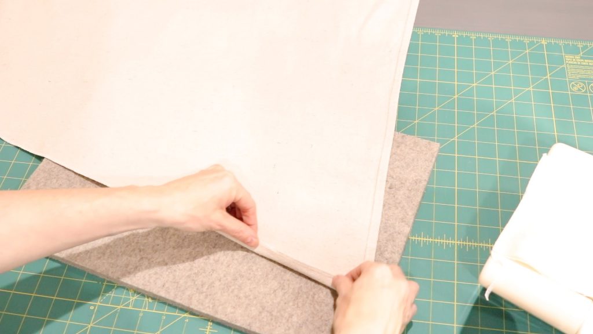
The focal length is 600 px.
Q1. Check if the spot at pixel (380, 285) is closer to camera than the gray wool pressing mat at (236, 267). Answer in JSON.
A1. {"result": true}

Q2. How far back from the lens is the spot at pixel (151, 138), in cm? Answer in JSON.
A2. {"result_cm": 74.3}

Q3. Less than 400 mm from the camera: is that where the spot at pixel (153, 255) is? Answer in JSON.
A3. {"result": false}

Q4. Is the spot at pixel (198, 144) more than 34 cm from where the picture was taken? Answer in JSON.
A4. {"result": true}

